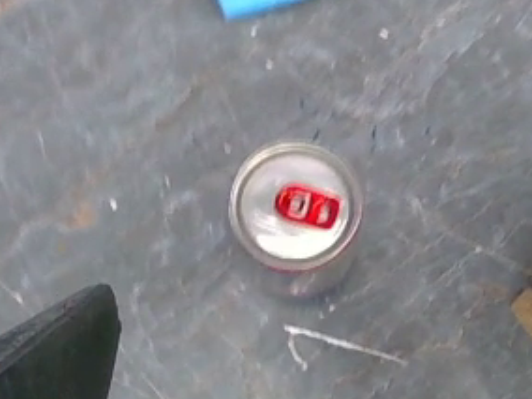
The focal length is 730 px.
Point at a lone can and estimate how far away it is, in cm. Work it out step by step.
Pixel: (296, 206)
Opposite edges: (231, 220), (360, 220)
Size in the image = 360 - 231 = 129 px
Real size ≈ 5.0 cm
Distance = focal length × real size / size in the image = 730 × 5.0 / 129 = 28.3 cm
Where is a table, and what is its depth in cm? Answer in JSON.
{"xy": [10, 132], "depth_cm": 42.8}
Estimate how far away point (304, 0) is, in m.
0.45
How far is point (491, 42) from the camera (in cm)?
44.6
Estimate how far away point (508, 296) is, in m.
0.41
